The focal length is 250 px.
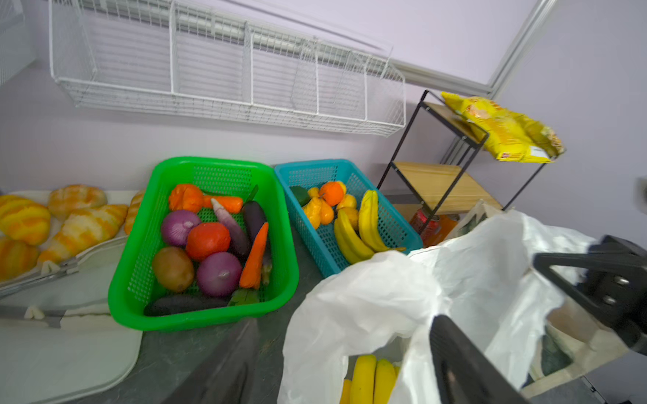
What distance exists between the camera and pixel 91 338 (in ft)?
1.308

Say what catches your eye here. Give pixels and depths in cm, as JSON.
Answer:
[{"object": "yellow banana", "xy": [367, 382], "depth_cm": 37.2}]

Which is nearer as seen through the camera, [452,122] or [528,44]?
[452,122]

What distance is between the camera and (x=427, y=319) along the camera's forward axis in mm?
188

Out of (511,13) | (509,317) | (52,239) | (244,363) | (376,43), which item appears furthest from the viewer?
(511,13)

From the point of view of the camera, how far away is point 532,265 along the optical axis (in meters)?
0.249

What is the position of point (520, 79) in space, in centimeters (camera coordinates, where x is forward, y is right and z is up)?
(71.3, 61.3, 35.7)

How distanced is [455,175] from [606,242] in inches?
21.01

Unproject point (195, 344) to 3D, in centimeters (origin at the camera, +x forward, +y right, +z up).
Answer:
(42.9, -20.7, -21.7)

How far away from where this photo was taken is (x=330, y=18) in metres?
0.500

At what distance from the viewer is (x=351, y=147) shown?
2.500 feet

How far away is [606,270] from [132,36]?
70.0 centimetres

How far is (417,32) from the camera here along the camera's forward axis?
0.581 meters

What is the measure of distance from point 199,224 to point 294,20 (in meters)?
0.421

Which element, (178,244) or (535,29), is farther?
(535,29)

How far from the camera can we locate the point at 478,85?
736 millimetres

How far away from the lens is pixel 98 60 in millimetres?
433

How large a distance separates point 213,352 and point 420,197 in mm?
594
